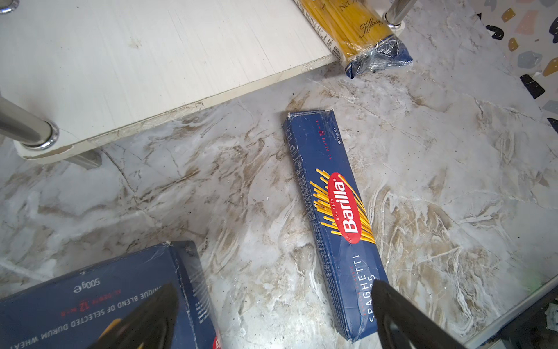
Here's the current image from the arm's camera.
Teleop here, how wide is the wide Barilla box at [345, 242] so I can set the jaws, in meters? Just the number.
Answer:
0.068
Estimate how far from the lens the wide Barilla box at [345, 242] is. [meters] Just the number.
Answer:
0.230
